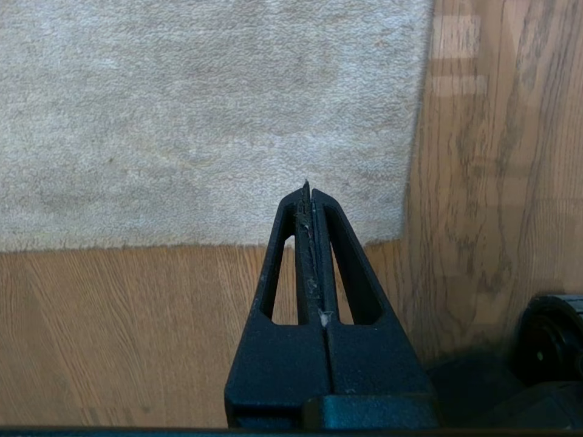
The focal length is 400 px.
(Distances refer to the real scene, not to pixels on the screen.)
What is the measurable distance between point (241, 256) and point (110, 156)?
19.7 centimetres

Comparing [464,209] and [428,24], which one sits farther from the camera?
[464,209]

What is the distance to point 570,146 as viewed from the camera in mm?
452

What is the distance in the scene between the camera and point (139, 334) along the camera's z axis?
55.0 centimetres

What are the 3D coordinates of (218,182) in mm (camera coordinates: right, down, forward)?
(-85, -41, 452)

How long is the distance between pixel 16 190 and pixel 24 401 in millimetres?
387

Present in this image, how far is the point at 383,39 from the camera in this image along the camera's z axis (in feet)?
1.298

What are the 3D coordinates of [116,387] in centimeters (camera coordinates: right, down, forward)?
(-27.6, 26.6, 59.2)

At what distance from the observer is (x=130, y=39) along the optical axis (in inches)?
15.52

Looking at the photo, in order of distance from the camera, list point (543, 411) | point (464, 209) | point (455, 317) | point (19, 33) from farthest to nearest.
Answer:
point (455, 317) > point (464, 209) > point (19, 33) > point (543, 411)

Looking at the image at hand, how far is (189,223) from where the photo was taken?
1.543 ft

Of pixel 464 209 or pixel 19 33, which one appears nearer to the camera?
pixel 19 33

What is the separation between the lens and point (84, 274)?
51.1 cm

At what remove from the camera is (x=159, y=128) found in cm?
42.8

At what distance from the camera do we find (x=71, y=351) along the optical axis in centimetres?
56.7

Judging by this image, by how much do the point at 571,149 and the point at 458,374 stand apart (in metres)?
0.325

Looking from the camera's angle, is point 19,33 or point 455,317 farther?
point 455,317

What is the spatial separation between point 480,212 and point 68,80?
0.496m

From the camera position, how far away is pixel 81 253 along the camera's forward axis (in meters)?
0.498

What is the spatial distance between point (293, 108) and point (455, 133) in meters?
0.184

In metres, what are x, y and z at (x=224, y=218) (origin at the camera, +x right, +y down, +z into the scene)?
(-0.081, 0.000, 0.466)

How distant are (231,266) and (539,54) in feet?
1.372

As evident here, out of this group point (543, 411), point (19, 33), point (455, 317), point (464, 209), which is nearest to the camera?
point (543, 411)
